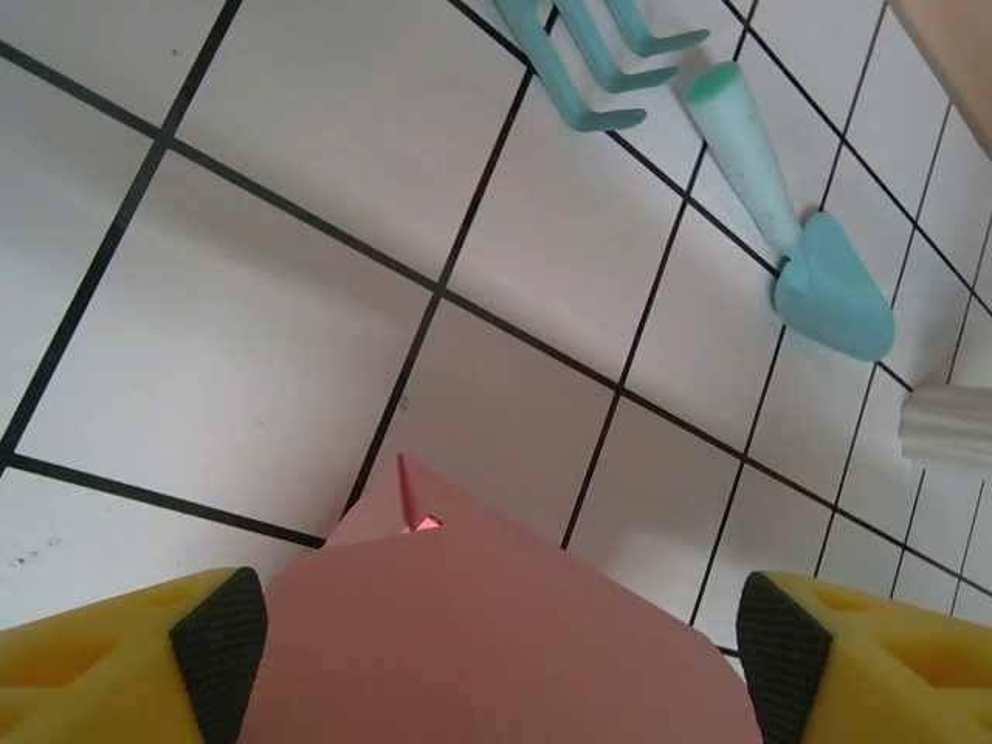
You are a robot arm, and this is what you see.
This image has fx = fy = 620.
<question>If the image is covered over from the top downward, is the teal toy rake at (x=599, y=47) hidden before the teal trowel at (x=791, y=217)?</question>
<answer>yes</answer>
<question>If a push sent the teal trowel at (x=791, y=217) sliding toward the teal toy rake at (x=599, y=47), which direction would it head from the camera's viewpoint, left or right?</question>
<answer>left</answer>
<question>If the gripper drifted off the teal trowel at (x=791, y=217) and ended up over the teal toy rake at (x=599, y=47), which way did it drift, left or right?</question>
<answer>left</answer>
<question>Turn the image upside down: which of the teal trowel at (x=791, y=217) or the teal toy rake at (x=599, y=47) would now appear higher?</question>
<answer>the teal trowel</answer>
